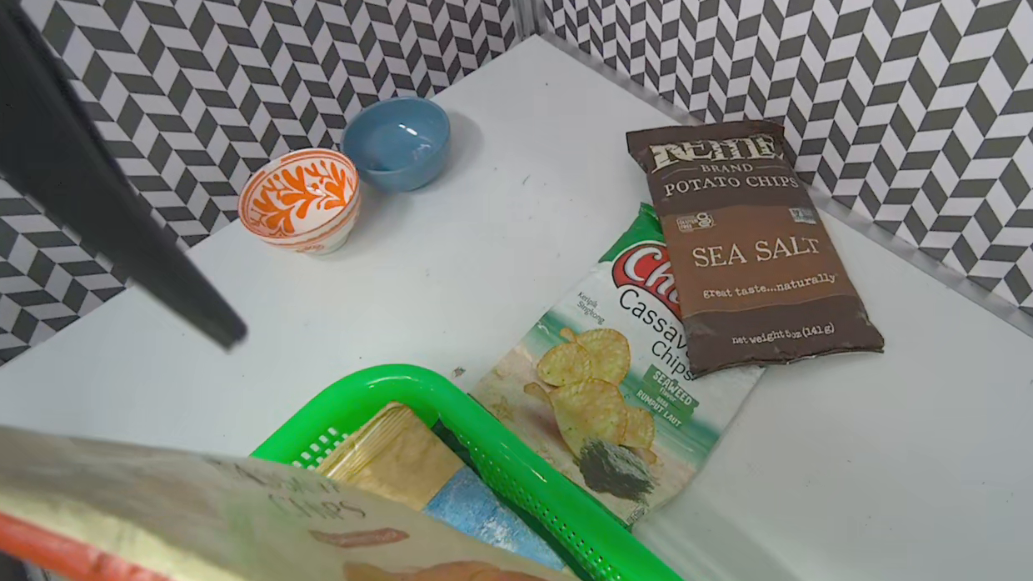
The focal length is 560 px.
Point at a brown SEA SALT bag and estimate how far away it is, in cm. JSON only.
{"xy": [746, 246], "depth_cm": 50.7}
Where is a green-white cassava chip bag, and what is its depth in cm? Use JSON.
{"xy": [607, 377], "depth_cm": 48.3}
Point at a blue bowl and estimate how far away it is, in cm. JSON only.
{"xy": [397, 142], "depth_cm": 62.5}
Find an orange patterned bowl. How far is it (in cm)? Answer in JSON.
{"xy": [301, 199], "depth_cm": 58.7}
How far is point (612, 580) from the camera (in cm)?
33.1
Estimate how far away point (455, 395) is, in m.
0.379
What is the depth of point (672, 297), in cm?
51.2
